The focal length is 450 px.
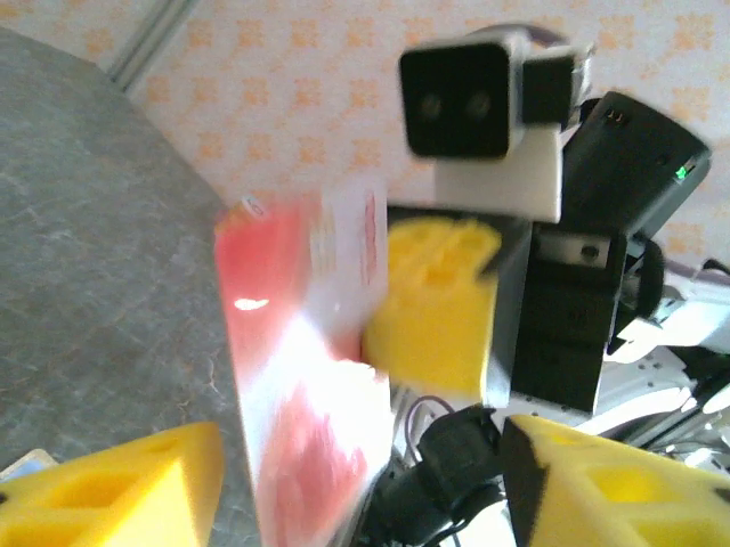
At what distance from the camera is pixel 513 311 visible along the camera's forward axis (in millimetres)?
138

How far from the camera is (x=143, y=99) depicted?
0.81m

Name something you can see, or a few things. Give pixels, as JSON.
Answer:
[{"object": "red credit card", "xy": [299, 376]}]

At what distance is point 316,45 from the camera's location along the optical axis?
72.3 cm

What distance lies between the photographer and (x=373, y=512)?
0.42 m

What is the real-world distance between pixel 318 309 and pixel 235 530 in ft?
0.95

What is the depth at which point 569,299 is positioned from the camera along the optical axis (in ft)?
0.52

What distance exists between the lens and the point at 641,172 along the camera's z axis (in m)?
0.20

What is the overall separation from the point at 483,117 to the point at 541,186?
3.2cm

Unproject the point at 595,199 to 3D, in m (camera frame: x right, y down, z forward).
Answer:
(0.110, -0.035, 0.207)

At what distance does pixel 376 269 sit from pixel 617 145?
0.15 metres

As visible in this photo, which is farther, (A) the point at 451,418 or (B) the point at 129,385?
(A) the point at 451,418

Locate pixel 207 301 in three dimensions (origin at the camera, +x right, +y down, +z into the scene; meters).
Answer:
(-0.169, 0.030, 0.495)

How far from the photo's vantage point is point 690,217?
63.7 cm

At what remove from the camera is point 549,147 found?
15.5cm

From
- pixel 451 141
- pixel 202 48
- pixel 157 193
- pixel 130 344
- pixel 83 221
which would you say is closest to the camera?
pixel 451 141

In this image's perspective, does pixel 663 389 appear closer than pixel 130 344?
No

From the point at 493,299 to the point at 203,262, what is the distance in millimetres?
491
